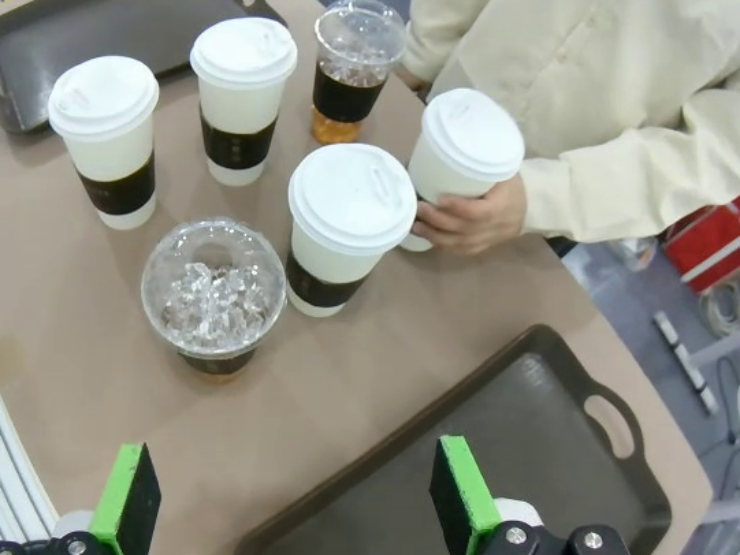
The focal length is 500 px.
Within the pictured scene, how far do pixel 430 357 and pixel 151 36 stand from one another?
1.805 feet

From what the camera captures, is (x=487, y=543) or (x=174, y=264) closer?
(x=487, y=543)

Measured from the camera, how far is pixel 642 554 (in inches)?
16.19

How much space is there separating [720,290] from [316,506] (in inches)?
95.03

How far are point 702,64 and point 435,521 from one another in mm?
527

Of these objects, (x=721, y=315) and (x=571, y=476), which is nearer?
(x=571, y=476)

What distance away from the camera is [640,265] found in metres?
1.816

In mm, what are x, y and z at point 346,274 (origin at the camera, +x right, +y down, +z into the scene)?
(-17, -3, 366)

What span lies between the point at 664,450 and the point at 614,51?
46.2 centimetres

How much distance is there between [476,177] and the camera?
386mm

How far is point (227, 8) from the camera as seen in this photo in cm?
63.6

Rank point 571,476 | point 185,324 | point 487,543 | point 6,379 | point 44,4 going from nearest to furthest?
point 487,543 < point 185,324 < point 6,379 < point 571,476 < point 44,4

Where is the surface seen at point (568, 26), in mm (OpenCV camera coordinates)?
(228, -288, 486)

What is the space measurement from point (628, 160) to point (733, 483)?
1.936m

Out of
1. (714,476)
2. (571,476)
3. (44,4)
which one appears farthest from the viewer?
(714,476)

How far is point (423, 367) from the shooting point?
46.9 centimetres

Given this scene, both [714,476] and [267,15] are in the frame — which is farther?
[714,476]

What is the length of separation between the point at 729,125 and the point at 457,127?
316mm

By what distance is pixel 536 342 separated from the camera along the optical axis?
496 mm

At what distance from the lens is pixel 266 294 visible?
0.294 meters

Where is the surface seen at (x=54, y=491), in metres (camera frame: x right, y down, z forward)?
(-0.266, 0.179, 0.330)

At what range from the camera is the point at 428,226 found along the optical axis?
0.449 meters

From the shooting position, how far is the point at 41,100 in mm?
486
